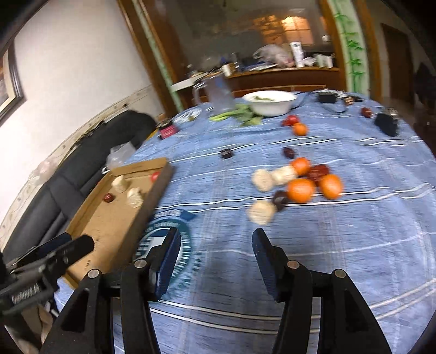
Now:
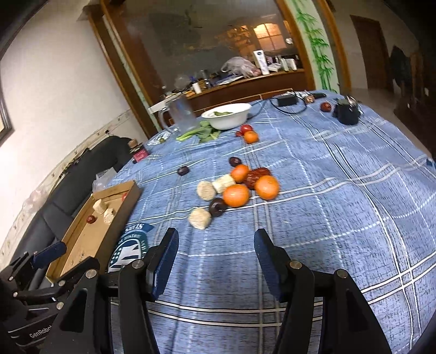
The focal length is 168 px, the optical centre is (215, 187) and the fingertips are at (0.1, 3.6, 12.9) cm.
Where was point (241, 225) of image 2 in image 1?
[307, 224]
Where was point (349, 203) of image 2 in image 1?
[397, 213]
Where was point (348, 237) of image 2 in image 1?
[397, 245]
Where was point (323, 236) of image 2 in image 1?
[379, 242]
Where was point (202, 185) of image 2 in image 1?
[260, 174]
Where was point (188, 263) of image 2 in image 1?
[249, 264]
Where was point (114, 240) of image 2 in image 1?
[140, 227]
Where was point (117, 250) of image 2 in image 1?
[145, 240]
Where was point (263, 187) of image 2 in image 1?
[329, 185]
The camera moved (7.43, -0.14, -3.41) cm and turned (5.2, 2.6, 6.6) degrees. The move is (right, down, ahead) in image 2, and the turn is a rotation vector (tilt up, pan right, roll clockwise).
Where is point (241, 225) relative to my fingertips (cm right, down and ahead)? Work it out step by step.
In image 1: (307, 224)
Lens distortion: too large to triangulate
Depth ≈ 21.3 cm
Right of the camera = (x − centre x) × depth / focal length = (241 − 215) × 21.3 / 168 = 3.3 cm
Down from the camera = (y − centre y) × depth / focal length = (225 − 187) × 21.3 / 168 = 4.8 cm
From the fingertips = (right, down, depth) − fingertips = (3.3, 4.8, 21.3) − (0.1, 3.6, 12.9) = (3.2, 1.2, 8.4) cm
Between the fingers? no
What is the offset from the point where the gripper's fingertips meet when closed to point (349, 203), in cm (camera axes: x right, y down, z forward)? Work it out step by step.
In image 1: (397, 213)
Lens distortion: too large to triangulate
Depth ≈ 16.2 cm
Right of the camera ≈ 17.0 cm
Down from the camera ≈ 1.9 cm
From the fingertips = (right, down, depth) − fingertips = (17.0, 1.9, 16.2) − (0.1, 3.6, 12.9) = (16.9, -1.7, 3.3) cm
Between the fingers? no
